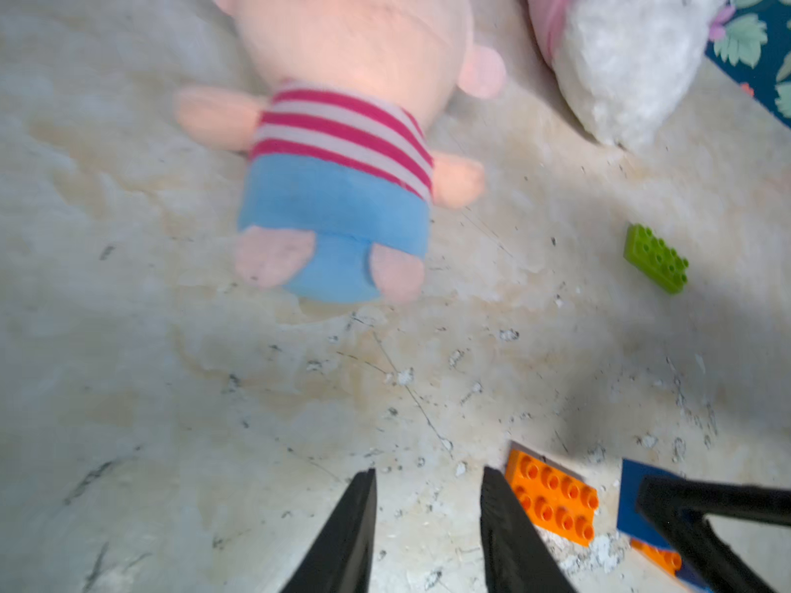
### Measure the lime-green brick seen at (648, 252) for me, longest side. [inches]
That's around 3 inches.

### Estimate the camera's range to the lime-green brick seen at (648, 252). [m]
0.28 meters or so.

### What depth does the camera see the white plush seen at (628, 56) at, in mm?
The white plush seen at (628, 56) sits about 216 millimeters away.

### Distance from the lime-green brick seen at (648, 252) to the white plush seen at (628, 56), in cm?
About 14 centimeters.

